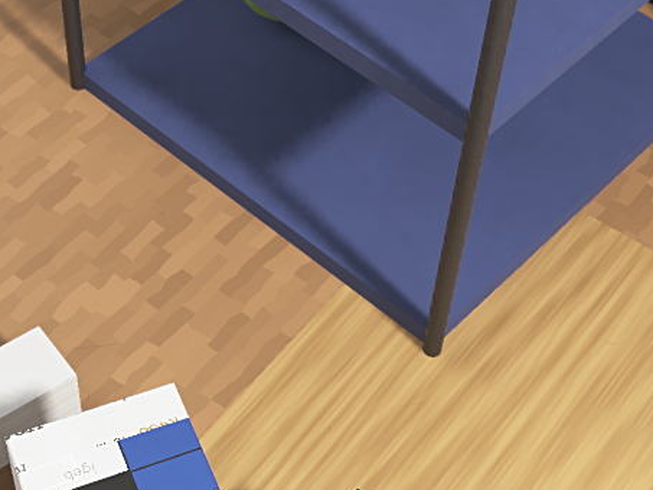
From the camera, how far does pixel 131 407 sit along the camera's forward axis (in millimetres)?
554

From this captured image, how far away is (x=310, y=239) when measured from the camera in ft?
2.510

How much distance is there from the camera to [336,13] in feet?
2.140

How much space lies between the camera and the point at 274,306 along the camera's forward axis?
752 mm

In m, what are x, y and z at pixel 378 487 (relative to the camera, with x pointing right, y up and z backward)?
(0.025, -0.117, -0.688)

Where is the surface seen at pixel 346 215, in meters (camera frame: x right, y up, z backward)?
(0.011, 0.016, -0.777)

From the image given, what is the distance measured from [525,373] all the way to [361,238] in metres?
0.114

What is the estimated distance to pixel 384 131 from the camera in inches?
32.21

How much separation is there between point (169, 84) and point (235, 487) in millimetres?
262

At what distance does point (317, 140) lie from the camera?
31.92 inches

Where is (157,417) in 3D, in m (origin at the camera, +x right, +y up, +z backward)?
(-0.065, -0.067, -0.552)

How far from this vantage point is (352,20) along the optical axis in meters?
0.650

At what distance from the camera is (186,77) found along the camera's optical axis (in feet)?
2.744

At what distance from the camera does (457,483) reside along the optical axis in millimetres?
692
